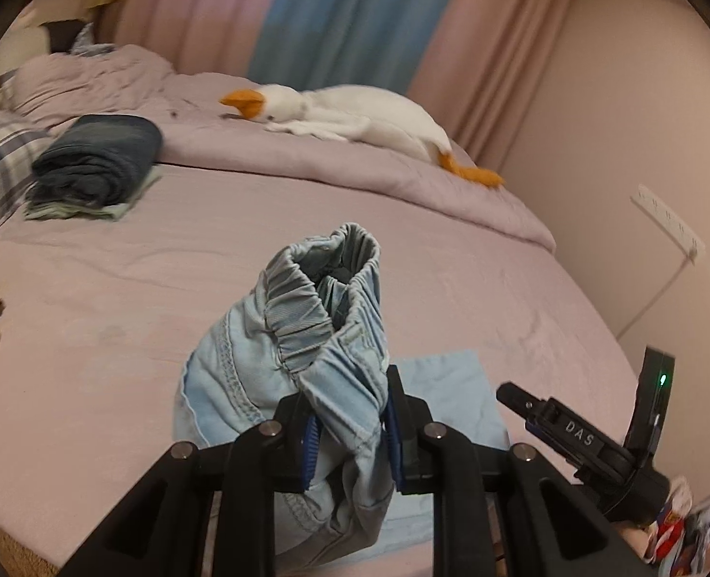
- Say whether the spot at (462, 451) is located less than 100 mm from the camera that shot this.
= Yes
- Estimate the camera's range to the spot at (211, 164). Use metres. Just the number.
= 0.526
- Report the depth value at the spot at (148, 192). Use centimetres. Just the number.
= 41.3
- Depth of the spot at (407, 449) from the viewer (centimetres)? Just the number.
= 6.9
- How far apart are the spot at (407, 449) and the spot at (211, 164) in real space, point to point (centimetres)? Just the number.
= 62.9
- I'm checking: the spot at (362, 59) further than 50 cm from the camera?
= Yes
